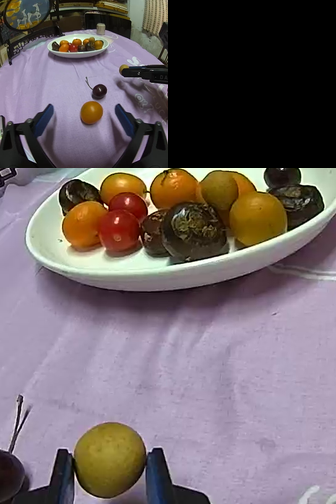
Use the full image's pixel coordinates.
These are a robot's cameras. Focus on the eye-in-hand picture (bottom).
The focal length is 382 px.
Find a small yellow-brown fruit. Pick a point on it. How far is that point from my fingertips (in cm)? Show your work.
Where the fingertips would meet: at (116, 470), depth ≈ 12.9 cm
Small yellow-brown fruit: at (109, 459), depth ≈ 11.7 cm
Ahead = object depth − fingertip depth = 11.7 − 12.9 = -1.2 cm
Right of the fingertips ≈ -0.2 cm
Down from the fingertips ≈ -0.7 cm
Total distance = √(ahead² + right² + down²) = √((-1.2)² + (-0.2)² + (-0.7)²) = 1.4 cm
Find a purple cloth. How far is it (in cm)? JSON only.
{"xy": [242, 363], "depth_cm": 17.9}
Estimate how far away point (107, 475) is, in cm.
11.7
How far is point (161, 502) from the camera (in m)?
0.094
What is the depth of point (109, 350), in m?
0.215
